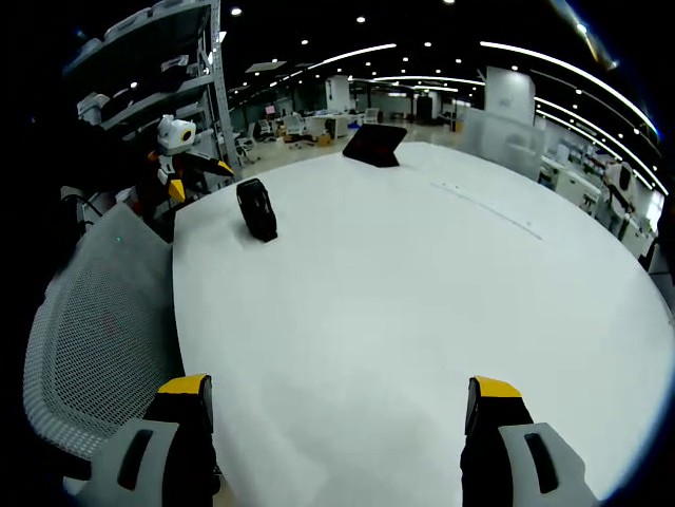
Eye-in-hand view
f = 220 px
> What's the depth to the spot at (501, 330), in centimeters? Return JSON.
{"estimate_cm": 18.5}
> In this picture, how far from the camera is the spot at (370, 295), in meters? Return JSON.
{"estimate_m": 0.239}
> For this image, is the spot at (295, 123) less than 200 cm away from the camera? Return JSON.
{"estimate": false}
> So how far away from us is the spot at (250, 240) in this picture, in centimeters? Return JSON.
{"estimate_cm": 33.8}
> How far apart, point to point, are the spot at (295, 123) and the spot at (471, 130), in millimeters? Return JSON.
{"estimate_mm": 4019}
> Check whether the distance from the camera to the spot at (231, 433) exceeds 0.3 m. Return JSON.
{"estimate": false}
